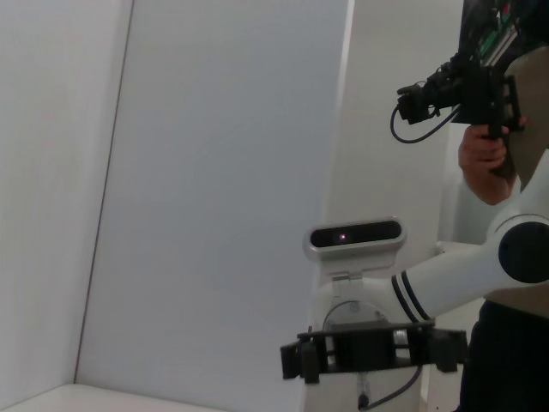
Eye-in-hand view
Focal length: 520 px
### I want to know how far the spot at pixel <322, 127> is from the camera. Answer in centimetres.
87.0 cm

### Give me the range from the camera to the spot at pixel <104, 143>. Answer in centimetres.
90.1 cm

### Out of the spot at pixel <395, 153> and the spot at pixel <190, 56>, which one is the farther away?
the spot at pixel <395, 153>

